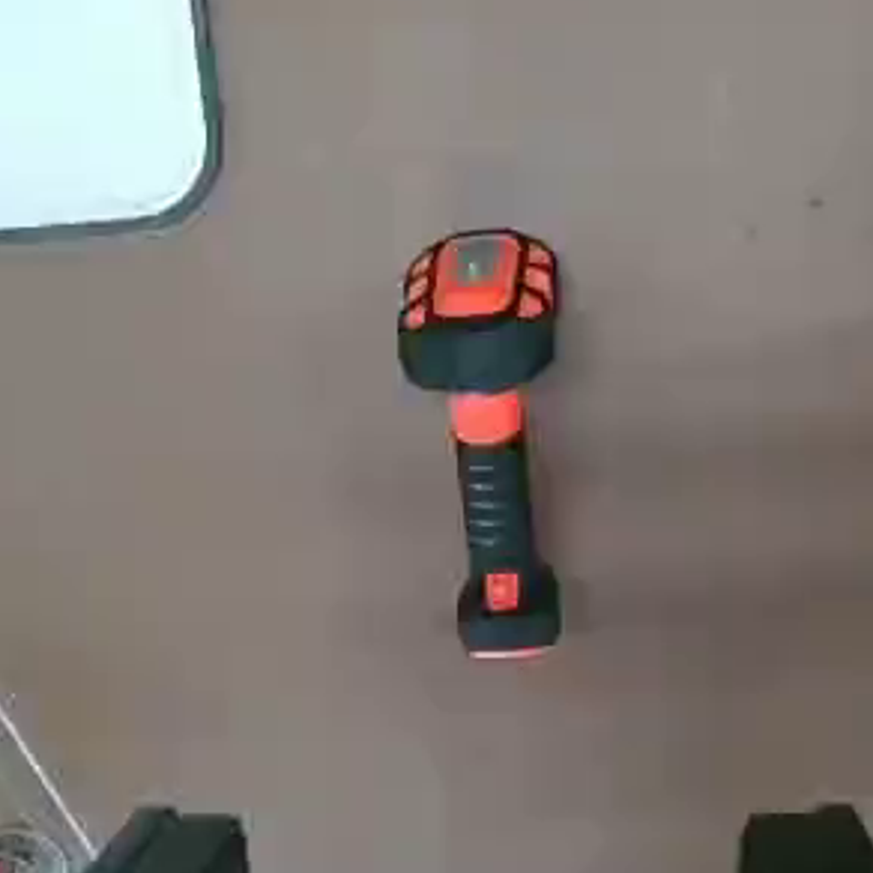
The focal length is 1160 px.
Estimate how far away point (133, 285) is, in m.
0.584
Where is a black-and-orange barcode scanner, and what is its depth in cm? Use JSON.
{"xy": [482, 288], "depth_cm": 50.3}
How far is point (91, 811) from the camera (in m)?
0.636
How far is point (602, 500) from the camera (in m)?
0.595
